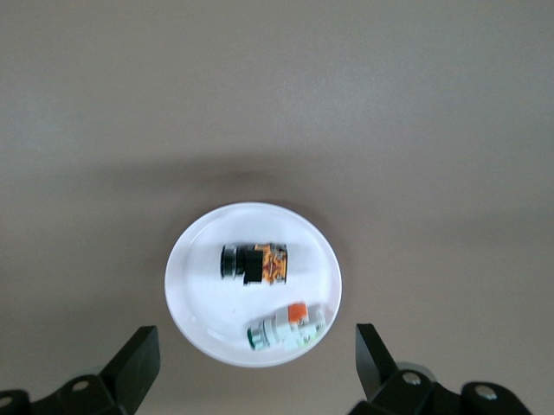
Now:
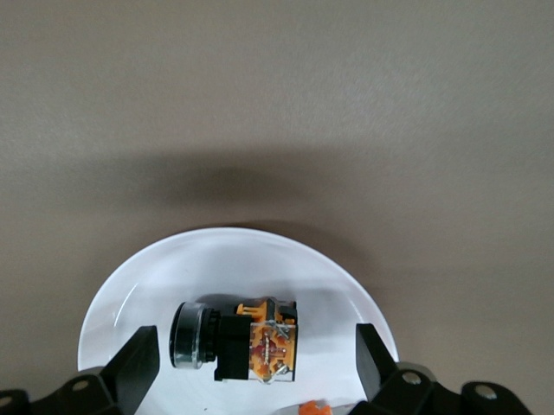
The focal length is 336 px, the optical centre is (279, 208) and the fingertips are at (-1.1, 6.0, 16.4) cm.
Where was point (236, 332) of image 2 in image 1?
[255, 258]
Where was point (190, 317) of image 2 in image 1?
[230, 252]
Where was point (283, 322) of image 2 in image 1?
[279, 252]
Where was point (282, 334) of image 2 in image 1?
[279, 258]
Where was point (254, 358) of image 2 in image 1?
[265, 271]
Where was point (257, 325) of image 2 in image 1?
[266, 254]
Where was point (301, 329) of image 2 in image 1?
[289, 259]
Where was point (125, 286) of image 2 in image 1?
[191, 238]
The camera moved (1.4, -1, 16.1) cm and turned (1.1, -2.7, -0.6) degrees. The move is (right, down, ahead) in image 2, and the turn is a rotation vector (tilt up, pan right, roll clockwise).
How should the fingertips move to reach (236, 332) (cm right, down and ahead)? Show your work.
Match in image 1: (255, 258)
Lens distortion: small
With the camera's turn undone = (255, 258) rotated by (-1.1, 2.7, 0.6) degrees = (270, 264)
Parallax in y = 264 − 332 = -68 px
Pixels from centre = 264 − 208 = 56 px
Depth = (focal length × move down − pixels from centre × move ahead) ÷ parallax = (336 × (-1) − 56 × 16.1) ÷ (-68) = (-336 − 901.6) ÷ (-68) = -1237.6 ÷ (-68) = 18.2 cm
Right of the camera = (x − centre x) × depth ÷ focal length = (236 − 279) × 18.2 ÷ 336 = -2.3 cm
Down from the camera = (y − centre y) × depth ÷ focal length = (332 − 208) × 18.2 ÷ 336 = 6.7 cm
From the fingertips = (right, down, depth) − fingertips = (-2.3, 6.7, 18.2) − (-1.1, 6.0, 16.4) = (-1.2, 0.7, 1.8) cm
Between the fingers? no
